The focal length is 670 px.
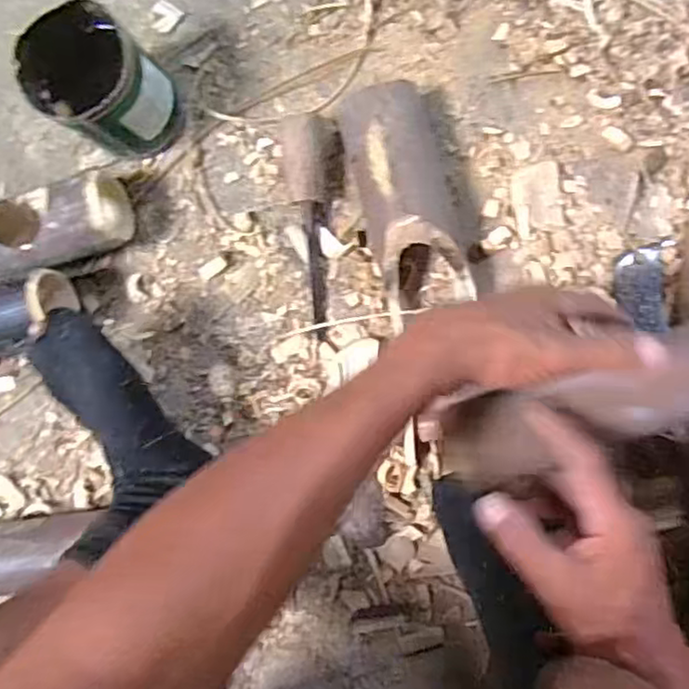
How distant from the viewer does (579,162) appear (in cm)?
58.7

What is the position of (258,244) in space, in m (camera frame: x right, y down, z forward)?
(-0.081, -0.097, 0.639)

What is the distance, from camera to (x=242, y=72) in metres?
0.645

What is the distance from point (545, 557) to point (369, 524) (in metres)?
0.245

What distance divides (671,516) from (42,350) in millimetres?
542

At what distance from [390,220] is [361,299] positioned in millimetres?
90

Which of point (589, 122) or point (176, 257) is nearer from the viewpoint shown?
point (589, 122)

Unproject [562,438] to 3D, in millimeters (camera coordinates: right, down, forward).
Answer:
(132, 56, 401)

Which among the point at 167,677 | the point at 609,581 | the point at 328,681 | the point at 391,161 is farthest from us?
the point at 328,681

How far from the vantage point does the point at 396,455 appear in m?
0.606

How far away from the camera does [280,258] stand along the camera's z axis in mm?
636

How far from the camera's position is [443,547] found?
1.985 ft

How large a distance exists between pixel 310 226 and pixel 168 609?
0.404m

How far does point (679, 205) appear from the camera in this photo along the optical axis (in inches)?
22.26

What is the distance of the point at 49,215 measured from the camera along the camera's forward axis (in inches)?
23.80

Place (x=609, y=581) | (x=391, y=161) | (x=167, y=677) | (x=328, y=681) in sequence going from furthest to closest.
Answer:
(x=328, y=681)
(x=391, y=161)
(x=609, y=581)
(x=167, y=677)

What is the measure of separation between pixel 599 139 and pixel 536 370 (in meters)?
0.313

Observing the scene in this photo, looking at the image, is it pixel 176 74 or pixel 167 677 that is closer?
pixel 167 677

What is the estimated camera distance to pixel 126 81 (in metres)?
0.556

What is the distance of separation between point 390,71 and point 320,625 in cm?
52.0

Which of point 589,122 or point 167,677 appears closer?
point 167,677

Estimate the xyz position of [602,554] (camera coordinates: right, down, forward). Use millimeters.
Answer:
(148, 120, 382)

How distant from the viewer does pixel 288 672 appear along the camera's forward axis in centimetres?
63.6
